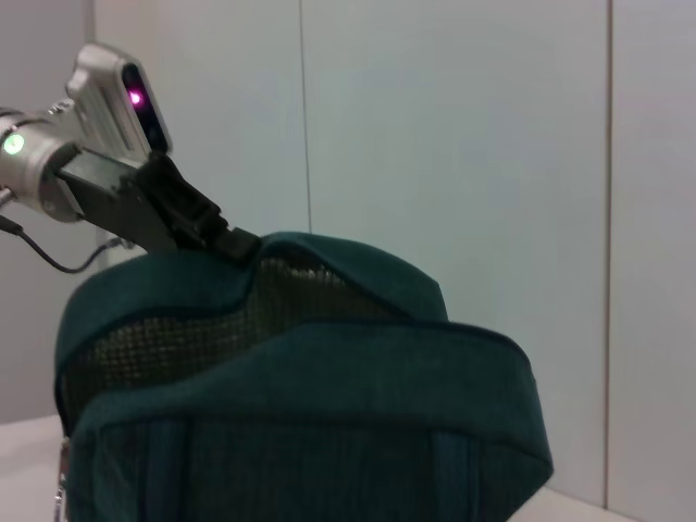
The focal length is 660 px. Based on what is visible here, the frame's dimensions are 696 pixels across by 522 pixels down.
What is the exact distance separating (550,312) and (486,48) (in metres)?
0.198

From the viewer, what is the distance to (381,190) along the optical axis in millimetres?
591

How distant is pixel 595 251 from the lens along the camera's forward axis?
1.432 feet

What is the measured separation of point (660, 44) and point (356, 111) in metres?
0.281

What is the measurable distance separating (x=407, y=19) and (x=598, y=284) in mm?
268

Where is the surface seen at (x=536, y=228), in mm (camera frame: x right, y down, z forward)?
(129, -25, 468)

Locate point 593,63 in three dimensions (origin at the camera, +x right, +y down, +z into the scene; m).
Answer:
(0.152, -0.128, 0.425)

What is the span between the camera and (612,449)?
44.1 cm

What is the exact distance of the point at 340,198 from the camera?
0.638 metres

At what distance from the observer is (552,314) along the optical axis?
46.7 centimetres

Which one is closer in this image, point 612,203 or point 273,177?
point 612,203

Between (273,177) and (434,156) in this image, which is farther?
(273,177)

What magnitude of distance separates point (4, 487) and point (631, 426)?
20.00 inches

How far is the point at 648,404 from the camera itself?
16.47 inches

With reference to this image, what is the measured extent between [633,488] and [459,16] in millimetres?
356

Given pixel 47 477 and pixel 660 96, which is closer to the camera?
pixel 660 96

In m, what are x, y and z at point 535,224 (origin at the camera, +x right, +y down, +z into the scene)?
(0.128, -0.028, 0.469)

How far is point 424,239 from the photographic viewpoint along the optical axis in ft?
1.820

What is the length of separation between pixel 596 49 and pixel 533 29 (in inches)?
2.02

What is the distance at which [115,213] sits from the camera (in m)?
0.377

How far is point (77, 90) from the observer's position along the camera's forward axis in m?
0.436
